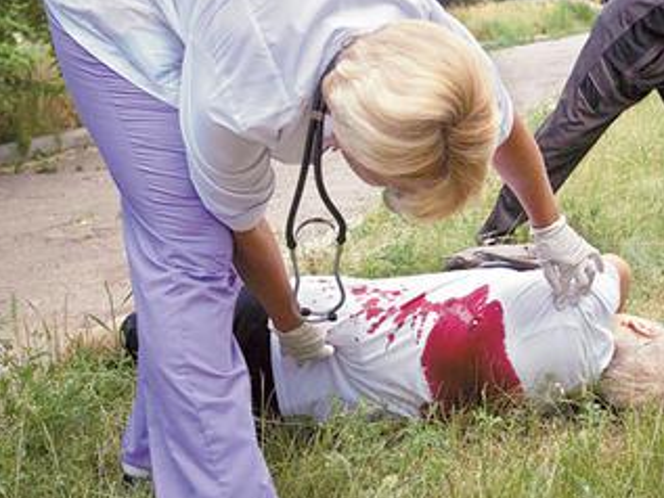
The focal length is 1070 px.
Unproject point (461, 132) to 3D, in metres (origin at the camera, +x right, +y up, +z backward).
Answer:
(0.21, 0.19, -1.75)

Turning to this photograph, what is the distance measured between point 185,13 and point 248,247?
53cm

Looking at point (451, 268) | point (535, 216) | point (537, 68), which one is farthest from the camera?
point (537, 68)

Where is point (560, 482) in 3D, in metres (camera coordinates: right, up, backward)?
(0.45, -0.46, -2.11)

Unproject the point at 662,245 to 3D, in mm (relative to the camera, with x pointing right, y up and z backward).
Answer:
(1253, 9, -3954)

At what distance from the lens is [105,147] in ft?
7.46

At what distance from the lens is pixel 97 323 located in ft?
11.0

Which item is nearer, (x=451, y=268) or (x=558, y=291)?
(x=558, y=291)

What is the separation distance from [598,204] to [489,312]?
2.19 meters

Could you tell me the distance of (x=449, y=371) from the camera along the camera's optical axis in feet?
8.52

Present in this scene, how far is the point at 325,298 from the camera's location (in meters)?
2.80

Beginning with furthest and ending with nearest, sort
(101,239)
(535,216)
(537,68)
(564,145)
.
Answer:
(537,68), (101,239), (564,145), (535,216)

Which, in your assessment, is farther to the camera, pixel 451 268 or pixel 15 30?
pixel 15 30

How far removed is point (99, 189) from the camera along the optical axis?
6.81 meters

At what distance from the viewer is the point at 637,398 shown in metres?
2.54

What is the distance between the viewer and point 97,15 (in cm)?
227

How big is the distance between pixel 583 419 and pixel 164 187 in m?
1.08

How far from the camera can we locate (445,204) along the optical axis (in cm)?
186

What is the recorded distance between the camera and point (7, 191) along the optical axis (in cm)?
685

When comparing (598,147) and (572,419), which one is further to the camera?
(598,147)

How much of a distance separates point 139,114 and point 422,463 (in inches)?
37.6

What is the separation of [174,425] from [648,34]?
278 cm

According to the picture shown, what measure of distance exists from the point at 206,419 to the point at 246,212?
1.32 ft
